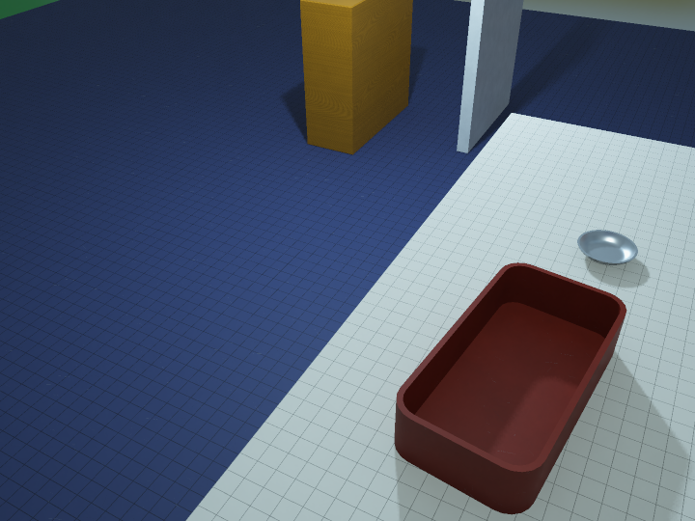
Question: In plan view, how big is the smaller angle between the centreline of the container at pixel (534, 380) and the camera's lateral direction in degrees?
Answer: 55

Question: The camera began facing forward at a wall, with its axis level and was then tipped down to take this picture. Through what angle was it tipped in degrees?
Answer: 37

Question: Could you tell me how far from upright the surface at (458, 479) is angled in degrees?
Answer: 0

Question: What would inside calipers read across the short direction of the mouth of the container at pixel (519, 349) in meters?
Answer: 0.13

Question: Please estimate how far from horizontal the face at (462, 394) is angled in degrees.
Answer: 0

